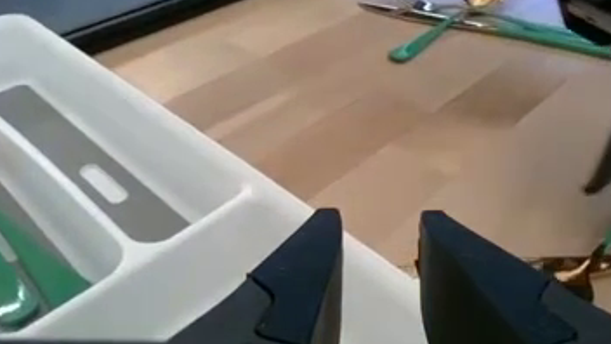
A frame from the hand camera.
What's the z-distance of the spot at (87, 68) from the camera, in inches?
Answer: roughly 13.0in
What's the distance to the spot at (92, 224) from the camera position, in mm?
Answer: roughly 246mm
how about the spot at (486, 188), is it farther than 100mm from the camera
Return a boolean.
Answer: true
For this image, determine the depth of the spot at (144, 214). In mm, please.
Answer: roughly 303mm
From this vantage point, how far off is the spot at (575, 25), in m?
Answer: roughly 0.325m
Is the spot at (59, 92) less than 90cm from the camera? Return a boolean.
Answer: true
